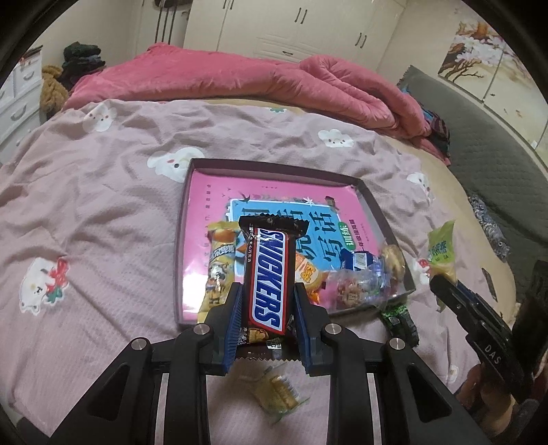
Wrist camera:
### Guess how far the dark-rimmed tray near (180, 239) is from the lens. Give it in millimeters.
208 mm

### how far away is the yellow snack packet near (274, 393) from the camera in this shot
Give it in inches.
5.7 in

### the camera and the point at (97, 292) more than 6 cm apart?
yes

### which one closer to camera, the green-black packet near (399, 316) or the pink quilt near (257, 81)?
the green-black packet

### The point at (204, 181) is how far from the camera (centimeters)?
28.5 cm

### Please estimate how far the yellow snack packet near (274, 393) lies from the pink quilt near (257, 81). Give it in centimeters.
73.0 cm

